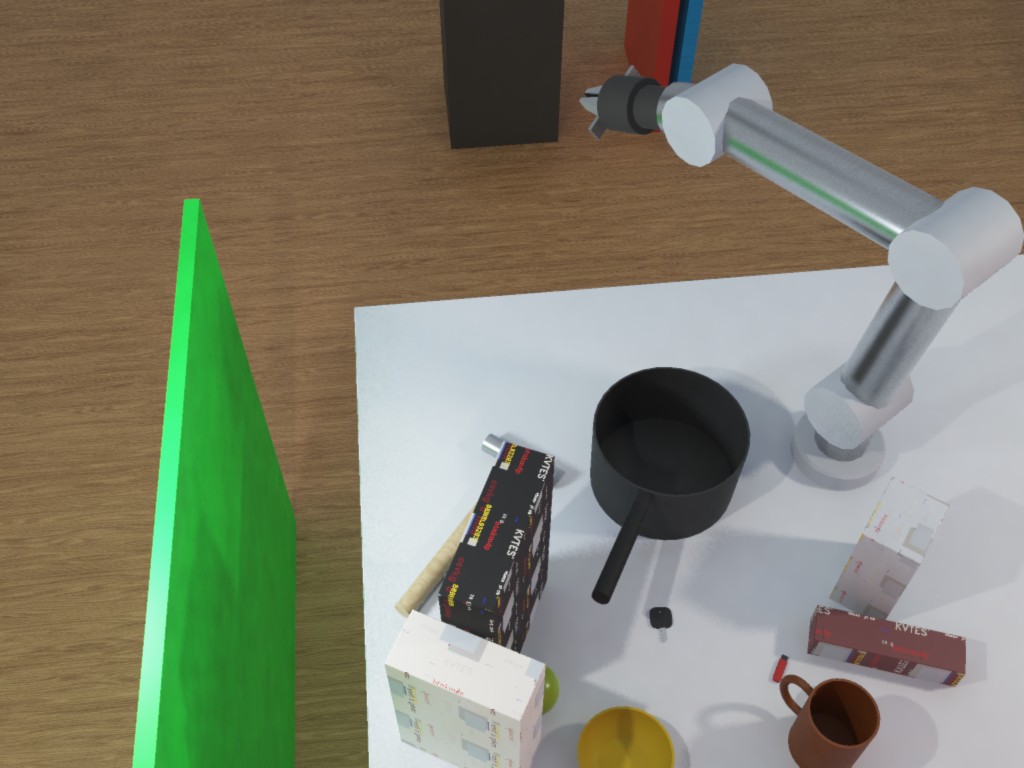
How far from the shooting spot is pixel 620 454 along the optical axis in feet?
5.092

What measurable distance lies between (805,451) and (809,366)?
0.584 ft

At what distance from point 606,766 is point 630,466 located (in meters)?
0.409

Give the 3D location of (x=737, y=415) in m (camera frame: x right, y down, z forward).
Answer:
(0.294, 0.041, 1.475)

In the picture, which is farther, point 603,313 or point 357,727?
point 357,727

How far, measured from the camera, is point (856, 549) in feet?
4.338

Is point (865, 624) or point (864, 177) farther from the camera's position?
point (865, 624)

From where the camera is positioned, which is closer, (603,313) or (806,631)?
(806,631)

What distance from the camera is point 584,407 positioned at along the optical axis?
63.13 inches

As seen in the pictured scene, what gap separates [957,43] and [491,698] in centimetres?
266.7

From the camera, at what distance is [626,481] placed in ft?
4.581

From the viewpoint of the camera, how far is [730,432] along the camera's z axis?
1.511m

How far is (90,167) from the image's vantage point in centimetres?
281.0

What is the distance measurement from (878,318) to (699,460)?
1.132 ft

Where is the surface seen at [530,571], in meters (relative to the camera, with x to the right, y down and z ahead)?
(0.021, 0.211, 1.272)

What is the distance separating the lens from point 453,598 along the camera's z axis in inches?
43.70

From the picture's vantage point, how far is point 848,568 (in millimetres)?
1359

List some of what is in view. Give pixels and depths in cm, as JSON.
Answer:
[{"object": "key", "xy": [661, 620], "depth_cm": 140.7}, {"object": "pot", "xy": [665, 455], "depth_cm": 155.1}]
